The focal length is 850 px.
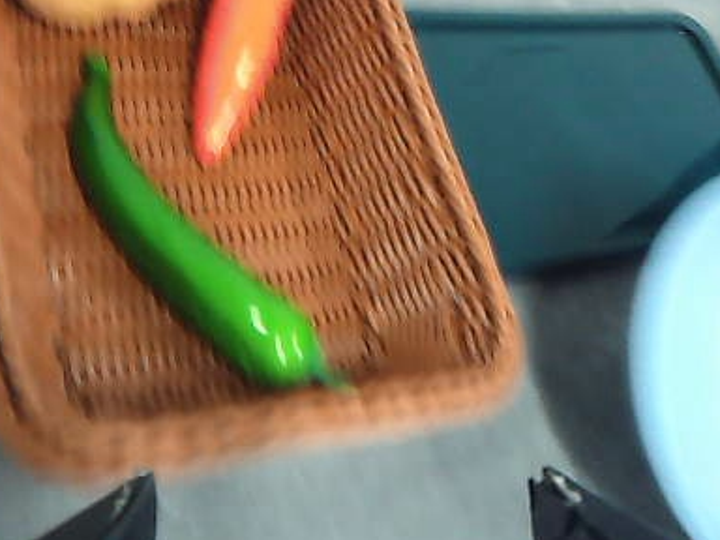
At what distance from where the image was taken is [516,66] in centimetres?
50.1

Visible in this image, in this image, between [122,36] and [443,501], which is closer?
[443,501]

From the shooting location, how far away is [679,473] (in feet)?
1.152

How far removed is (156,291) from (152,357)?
0.085ft

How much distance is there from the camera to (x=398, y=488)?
34.5cm

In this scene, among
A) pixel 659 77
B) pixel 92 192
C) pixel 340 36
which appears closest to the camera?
pixel 92 192

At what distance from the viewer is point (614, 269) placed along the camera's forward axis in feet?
1.486

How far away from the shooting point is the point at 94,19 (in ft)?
1.217

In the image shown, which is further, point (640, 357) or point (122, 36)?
point (122, 36)

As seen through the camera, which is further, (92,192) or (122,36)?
(122,36)

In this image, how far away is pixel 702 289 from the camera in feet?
1.252

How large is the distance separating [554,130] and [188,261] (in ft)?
0.842

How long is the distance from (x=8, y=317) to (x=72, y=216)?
9.1 cm

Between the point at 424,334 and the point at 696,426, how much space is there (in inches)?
5.15

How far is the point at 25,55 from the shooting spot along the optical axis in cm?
36.7

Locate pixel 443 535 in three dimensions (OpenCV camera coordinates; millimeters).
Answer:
(34, 109, 343)

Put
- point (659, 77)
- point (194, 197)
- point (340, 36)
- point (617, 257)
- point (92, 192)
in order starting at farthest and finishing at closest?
point (659, 77) → point (617, 257) → point (340, 36) → point (194, 197) → point (92, 192)

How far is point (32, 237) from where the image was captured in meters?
0.316

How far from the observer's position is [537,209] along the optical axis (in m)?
0.451

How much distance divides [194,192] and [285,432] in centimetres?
13.4

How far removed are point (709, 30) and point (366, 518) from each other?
1.462ft

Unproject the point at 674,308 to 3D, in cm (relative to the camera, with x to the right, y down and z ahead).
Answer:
(13.5, 1.7, 36.8)

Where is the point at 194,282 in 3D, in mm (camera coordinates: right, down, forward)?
(-61, 5, 311)
